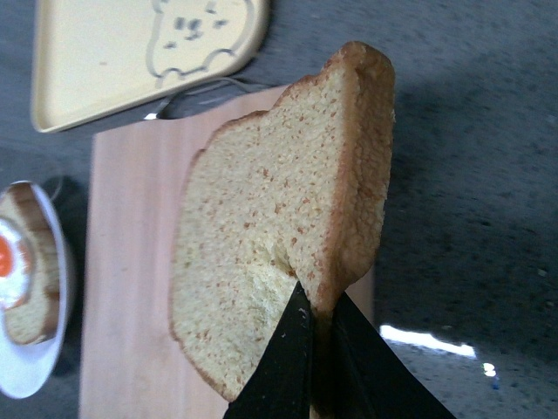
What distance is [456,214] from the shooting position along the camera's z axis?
0.17 meters

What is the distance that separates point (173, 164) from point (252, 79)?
84mm

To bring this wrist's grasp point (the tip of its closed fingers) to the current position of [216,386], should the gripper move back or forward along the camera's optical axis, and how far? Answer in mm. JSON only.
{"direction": "forward", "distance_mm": 26}

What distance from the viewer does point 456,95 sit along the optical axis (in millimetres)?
172

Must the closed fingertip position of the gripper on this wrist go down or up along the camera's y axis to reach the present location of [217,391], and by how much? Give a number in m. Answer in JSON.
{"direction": "down", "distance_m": 0.042}

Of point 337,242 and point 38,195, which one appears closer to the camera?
point 337,242

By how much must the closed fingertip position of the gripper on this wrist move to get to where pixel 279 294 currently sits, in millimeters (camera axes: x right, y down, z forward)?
(-8, 2, 5)

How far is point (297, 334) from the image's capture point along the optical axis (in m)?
0.07

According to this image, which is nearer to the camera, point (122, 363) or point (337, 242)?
point (337, 242)

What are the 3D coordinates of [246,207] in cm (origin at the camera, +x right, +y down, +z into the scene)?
(-1.2, -0.2, 13.0)

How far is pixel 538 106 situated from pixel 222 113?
16.4 centimetres

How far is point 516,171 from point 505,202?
0.01 metres

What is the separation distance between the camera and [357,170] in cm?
8.7

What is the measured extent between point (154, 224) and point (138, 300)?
0.06 m

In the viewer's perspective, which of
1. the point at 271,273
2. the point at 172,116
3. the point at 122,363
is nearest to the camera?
the point at 271,273

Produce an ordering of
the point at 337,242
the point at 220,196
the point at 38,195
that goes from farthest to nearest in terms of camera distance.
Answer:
1. the point at 38,195
2. the point at 220,196
3. the point at 337,242

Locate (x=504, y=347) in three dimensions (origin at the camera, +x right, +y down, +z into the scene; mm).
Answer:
(98, 59, 150)

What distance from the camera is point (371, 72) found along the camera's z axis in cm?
9.3

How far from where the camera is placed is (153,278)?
245mm

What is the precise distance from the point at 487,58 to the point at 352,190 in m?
0.13

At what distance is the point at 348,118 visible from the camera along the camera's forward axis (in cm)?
8.9

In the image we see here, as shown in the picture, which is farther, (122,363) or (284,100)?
(122,363)

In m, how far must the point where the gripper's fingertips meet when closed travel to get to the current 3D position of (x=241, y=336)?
0.04

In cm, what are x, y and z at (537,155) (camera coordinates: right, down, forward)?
(11.3, -2.5, 15.1)

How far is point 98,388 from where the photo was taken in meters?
0.27

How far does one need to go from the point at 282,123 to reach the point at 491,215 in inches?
4.24

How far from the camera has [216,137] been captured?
0.547 feet
